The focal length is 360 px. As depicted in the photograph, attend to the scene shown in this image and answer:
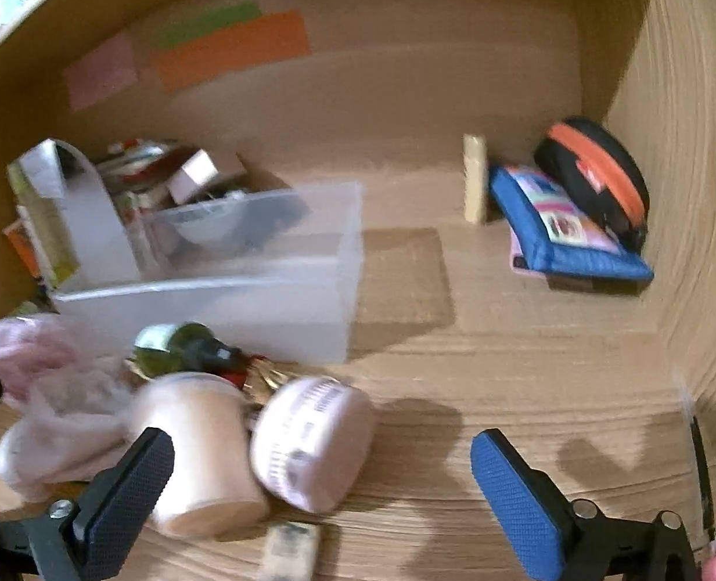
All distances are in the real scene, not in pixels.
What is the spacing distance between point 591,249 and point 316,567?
286mm

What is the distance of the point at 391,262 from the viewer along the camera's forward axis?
0.346 meters

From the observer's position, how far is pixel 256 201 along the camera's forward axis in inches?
13.29

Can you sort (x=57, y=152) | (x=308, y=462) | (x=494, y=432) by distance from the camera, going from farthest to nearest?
(x=57, y=152) > (x=308, y=462) > (x=494, y=432)

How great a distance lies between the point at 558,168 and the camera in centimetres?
28.5

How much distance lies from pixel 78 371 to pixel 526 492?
237mm

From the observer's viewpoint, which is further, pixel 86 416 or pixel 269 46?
pixel 269 46

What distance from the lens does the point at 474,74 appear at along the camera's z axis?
1.114 ft

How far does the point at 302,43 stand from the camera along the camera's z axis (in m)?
0.341

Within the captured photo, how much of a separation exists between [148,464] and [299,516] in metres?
0.103

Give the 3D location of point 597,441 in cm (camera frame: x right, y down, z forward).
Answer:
(14.4, 8.2, 16.3)

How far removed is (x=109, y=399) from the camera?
0.173 metres

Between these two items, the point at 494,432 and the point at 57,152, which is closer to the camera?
the point at 494,432

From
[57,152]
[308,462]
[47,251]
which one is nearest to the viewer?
[308,462]

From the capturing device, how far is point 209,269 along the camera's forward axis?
37.9 centimetres

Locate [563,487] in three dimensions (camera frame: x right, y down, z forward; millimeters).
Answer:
(112, 98, 145)

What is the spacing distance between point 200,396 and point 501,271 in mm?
273

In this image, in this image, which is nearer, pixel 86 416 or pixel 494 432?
pixel 494 432

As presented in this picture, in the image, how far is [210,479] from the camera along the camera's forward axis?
0.121 m

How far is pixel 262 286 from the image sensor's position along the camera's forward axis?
0.681ft

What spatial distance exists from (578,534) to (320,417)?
10.2cm

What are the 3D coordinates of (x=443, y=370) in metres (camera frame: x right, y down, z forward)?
(0.057, 0.051, 0.227)

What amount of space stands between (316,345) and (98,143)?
1.607 feet
